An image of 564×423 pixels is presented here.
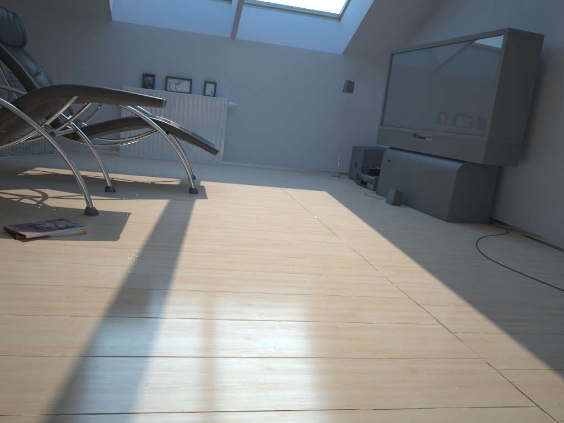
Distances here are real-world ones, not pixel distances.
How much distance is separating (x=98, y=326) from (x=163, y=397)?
1.37ft

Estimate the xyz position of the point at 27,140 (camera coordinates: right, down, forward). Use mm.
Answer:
(-1708, -475, 3276)

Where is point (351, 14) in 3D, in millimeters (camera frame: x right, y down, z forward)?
(824, -2354, 5824)

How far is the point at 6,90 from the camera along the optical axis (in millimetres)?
3242

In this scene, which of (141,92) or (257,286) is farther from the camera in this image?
(141,92)

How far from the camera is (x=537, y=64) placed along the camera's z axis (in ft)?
11.5

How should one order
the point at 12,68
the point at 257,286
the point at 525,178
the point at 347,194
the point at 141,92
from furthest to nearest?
1. the point at 141,92
2. the point at 347,194
3. the point at 525,178
4. the point at 12,68
5. the point at 257,286

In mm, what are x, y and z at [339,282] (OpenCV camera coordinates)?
(245, 305, 2103)

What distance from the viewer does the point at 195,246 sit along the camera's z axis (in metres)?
2.39

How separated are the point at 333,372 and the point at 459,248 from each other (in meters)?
1.93

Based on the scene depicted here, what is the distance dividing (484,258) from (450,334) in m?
1.29

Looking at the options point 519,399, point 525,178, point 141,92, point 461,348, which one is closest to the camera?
point 519,399

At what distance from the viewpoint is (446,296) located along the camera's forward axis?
6.85ft

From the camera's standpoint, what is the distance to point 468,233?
351 cm

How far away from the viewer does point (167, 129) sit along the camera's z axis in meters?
3.75

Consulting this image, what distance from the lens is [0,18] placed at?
139 inches

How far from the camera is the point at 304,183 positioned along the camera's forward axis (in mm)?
5216

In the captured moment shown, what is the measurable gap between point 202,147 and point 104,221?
1.36 metres

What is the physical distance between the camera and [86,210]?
276cm

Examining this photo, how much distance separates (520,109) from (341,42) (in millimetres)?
3058

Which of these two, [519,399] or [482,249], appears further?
[482,249]

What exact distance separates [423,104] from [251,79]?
234 cm

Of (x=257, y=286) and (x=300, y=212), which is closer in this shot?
(x=257, y=286)
